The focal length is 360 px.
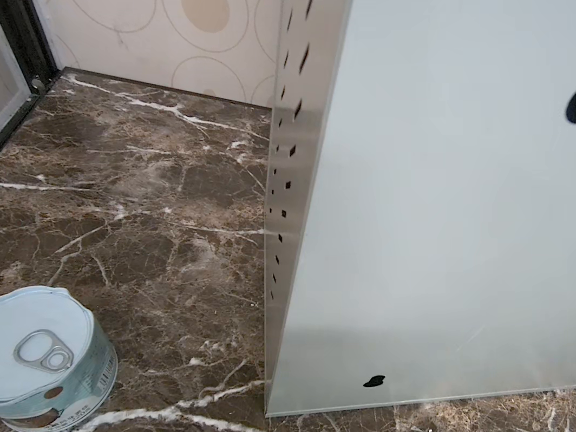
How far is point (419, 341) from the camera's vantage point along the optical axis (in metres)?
0.201

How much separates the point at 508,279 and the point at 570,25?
0.368 feet

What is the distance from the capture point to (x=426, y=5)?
77mm

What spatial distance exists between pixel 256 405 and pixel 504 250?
9.22 inches

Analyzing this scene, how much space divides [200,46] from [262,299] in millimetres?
355

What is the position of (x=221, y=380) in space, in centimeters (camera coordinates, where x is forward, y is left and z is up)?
(30.5, 5.3, -12.8)

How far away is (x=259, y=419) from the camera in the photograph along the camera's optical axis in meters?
0.288

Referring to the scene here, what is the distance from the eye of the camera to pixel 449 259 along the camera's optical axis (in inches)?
5.60

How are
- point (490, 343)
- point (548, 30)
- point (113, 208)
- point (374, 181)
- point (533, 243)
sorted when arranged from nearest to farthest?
1. point (548, 30)
2. point (374, 181)
3. point (533, 243)
4. point (490, 343)
5. point (113, 208)

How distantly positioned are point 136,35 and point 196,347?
40.9 cm

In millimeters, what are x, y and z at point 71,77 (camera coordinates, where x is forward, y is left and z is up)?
(540, 266, 161)

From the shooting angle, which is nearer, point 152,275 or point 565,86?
point 565,86

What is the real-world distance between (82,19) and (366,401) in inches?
21.69

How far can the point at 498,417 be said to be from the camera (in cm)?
29.6

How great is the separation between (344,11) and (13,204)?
0.419 m

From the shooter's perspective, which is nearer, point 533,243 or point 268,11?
point 533,243

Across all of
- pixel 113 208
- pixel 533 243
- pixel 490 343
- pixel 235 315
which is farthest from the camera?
pixel 113 208

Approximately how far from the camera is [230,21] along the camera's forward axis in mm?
520

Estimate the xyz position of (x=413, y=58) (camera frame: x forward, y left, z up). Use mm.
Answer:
(84, -30, 34)

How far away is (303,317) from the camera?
0.560ft

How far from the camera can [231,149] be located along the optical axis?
489 mm

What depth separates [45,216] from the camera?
0.396m

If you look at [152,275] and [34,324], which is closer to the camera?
[34,324]
